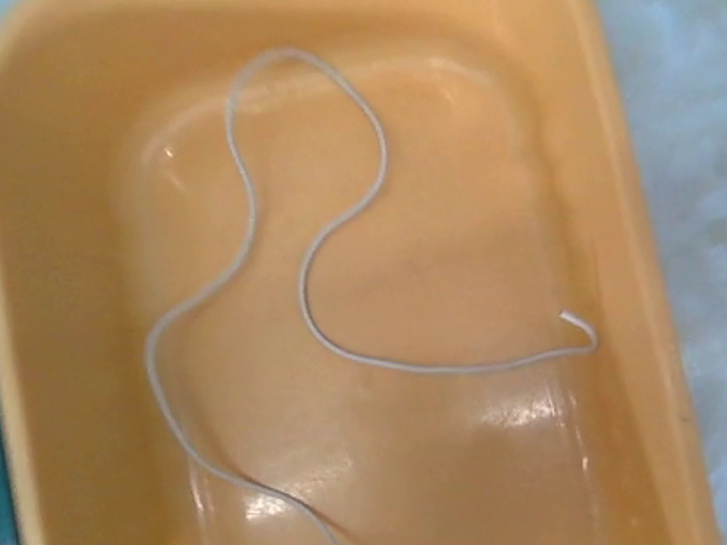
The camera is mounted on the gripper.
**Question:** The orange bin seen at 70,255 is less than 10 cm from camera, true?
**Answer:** No

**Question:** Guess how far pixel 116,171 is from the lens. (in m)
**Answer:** 0.242 m

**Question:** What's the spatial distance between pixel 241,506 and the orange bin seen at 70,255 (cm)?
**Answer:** 9.4 cm

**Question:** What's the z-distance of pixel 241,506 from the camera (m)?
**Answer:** 0.228 m

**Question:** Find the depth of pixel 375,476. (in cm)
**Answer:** 22.5 cm

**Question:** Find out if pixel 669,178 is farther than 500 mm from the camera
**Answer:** No

